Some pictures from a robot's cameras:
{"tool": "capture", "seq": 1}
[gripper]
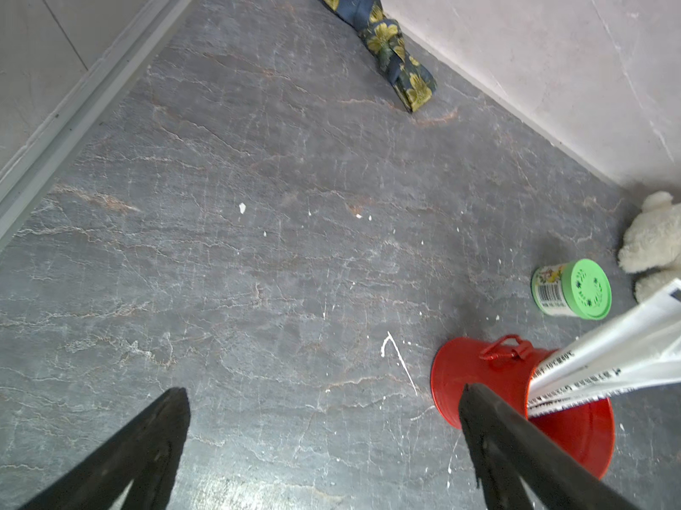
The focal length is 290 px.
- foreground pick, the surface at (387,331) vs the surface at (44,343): the surface at (44,343)
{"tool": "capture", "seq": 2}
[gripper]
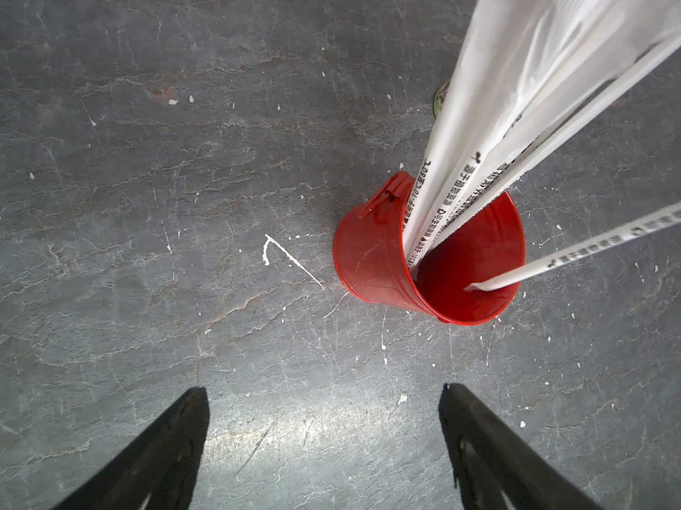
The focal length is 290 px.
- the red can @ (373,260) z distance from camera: 19.8cm
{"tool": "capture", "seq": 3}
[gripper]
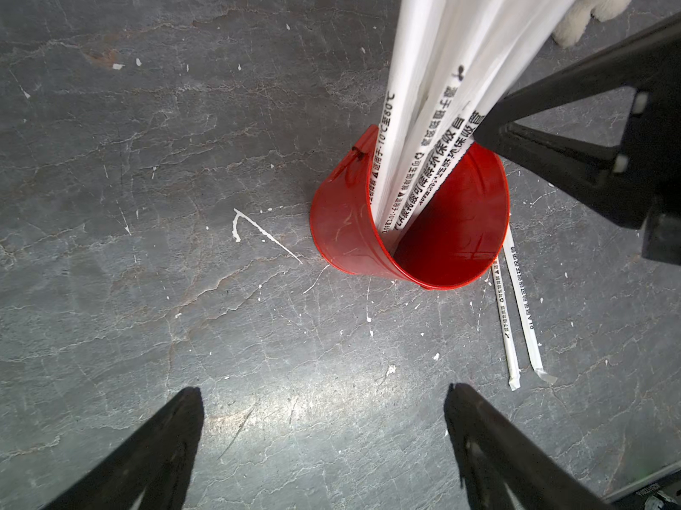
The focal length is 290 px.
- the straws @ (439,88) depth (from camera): 10.4cm
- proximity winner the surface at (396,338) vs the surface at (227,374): the surface at (227,374)
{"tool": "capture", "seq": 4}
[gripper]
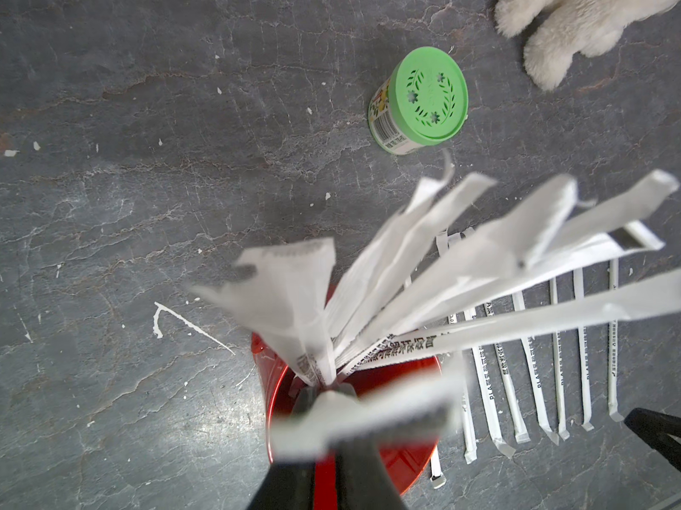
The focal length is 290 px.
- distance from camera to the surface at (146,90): 19.5cm
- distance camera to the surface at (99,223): 18.9cm
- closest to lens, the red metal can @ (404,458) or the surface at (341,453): the surface at (341,453)
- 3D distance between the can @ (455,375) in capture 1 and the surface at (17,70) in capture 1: 48.9cm
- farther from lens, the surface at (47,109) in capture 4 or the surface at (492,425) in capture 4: the surface at (492,425) in capture 4
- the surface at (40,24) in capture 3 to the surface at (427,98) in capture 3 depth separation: 6.8cm
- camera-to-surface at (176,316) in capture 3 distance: 21.0cm
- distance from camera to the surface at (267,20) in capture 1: 33.5cm
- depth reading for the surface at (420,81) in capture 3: 10.7cm
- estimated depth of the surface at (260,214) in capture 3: 23.3cm
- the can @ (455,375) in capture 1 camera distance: 29.8cm
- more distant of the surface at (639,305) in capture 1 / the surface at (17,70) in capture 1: the surface at (17,70) in capture 1
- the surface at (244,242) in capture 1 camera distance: 28.5cm
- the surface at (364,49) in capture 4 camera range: 25.5cm
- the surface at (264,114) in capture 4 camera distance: 22.5cm
